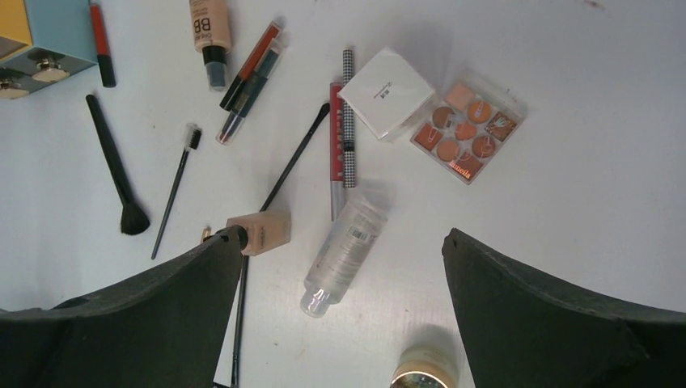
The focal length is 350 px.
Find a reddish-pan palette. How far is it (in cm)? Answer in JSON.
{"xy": [472, 123], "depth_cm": 29.2}
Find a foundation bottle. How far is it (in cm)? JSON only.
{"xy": [265, 225], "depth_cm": 31.7}
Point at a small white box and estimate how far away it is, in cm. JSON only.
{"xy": [387, 93], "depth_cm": 27.1}
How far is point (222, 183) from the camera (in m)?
0.39
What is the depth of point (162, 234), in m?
0.42
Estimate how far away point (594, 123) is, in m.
0.27
